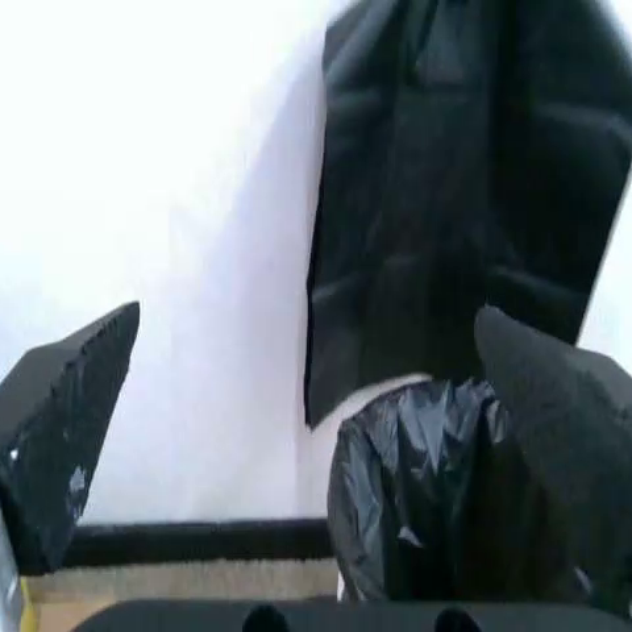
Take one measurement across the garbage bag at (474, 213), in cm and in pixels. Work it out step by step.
Actual size ≈ 25.8 cm
Edges: (317, 208), (612, 218)
Size in the image = √((612 − 317)² + (218 − 208)²) = 295 px
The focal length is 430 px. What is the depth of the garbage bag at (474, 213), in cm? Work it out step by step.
Distance = focal length × actual size / size in the image = 430 × 25.8 / 295 = 37.6 cm
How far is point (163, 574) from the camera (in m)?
0.553
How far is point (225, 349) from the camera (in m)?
0.464
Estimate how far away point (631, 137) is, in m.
0.342
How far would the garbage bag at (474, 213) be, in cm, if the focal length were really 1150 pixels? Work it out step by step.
Distance = focal length × actual size / size in the image = 1150 × 25.8 / 295 = 100.6 cm
